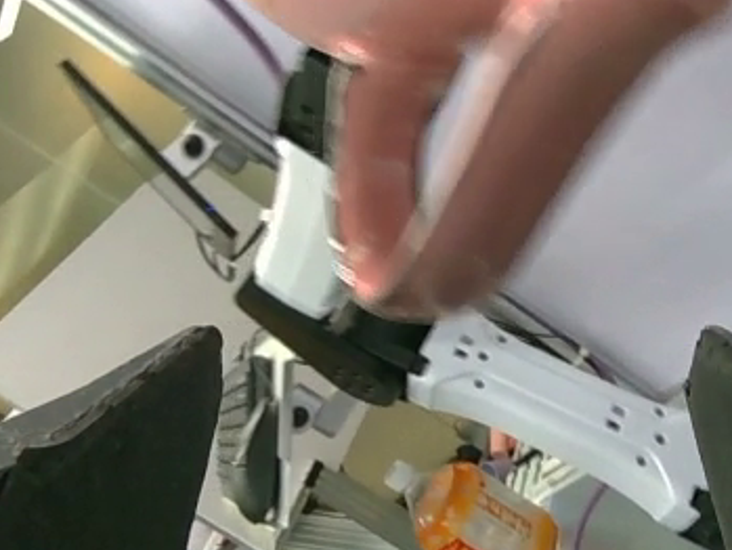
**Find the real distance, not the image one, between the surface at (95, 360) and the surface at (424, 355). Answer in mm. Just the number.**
1714

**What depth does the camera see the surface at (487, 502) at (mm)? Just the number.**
882

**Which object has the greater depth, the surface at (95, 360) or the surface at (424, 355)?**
surface at (95, 360)

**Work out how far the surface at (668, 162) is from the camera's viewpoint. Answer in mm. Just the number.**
719

